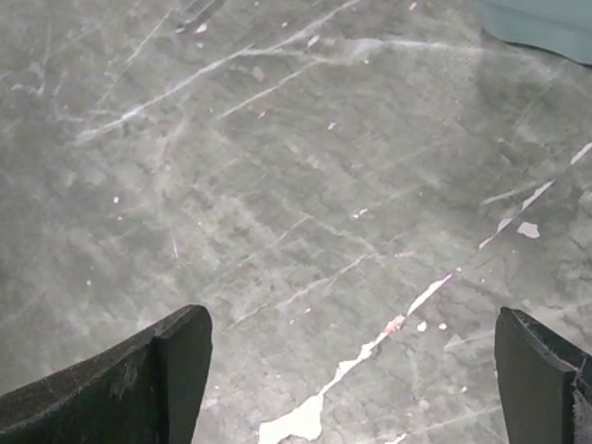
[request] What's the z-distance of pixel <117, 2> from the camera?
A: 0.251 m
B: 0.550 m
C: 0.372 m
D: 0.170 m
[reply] C
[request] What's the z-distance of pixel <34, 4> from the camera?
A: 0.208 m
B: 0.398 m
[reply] B
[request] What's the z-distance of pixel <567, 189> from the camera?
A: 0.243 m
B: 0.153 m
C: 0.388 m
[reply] A
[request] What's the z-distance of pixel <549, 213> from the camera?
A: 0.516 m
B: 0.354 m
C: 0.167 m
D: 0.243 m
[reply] D
